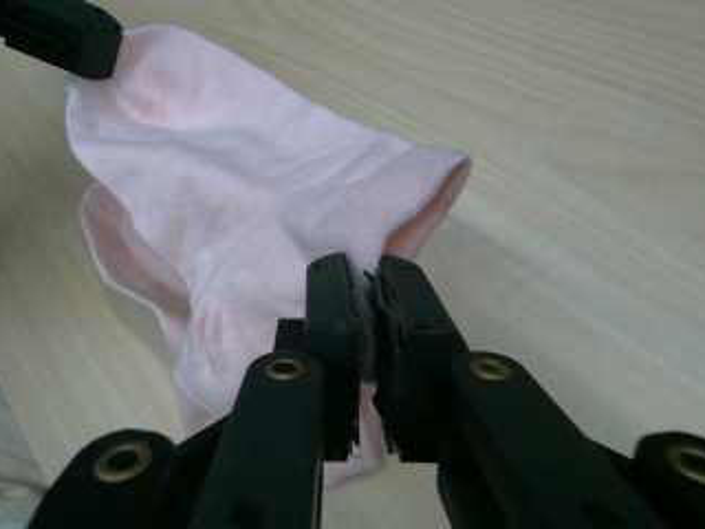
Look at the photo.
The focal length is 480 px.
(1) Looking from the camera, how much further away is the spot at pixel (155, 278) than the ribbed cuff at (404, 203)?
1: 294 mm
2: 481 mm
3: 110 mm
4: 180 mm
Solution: 3: 110 mm
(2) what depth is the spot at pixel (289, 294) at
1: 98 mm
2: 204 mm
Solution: 1: 98 mm
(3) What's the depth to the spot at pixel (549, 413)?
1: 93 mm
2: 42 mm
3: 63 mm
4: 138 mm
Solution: 3: 63 mm
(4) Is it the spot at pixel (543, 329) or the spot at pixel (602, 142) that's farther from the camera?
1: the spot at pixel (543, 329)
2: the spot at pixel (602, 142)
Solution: 2: the spot at pixel (602, 142)
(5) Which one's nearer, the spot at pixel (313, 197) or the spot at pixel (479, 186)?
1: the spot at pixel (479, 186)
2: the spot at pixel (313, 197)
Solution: 2: the spot at pixel (313, 197)
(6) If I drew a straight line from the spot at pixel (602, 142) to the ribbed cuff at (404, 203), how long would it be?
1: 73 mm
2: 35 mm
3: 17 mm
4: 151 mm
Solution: 4: 151 mm
